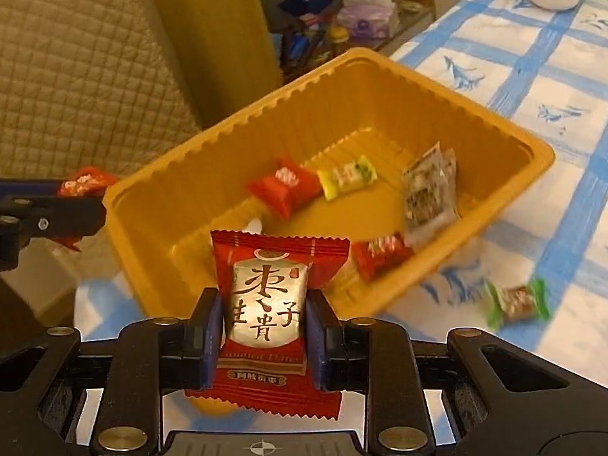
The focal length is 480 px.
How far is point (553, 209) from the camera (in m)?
0.320
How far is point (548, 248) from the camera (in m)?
0.298
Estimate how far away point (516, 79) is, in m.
0.437
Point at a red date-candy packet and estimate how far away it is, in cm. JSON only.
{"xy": [293, 186], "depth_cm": 37.3}
